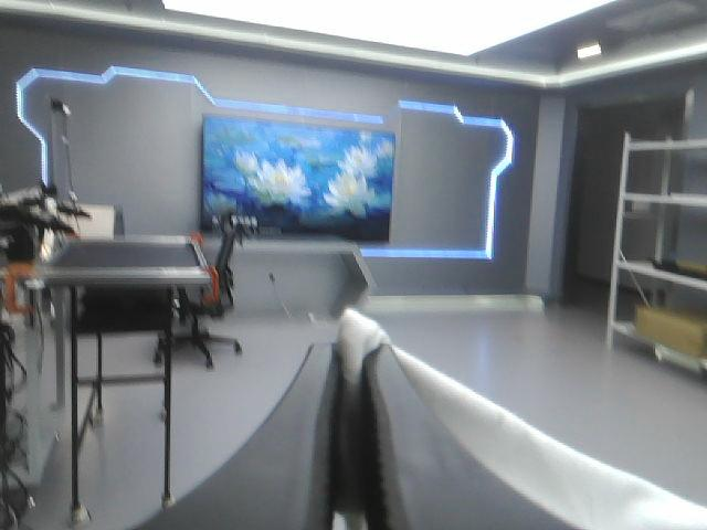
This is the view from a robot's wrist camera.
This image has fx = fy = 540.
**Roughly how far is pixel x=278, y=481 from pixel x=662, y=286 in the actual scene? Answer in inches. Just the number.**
179.4

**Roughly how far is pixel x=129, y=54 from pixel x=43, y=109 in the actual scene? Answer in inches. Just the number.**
25.4

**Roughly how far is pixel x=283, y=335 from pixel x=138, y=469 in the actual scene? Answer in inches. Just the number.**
70.3

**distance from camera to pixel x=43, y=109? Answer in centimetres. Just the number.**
351.0

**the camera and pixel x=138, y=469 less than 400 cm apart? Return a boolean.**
True

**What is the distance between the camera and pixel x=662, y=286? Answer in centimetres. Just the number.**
400.2

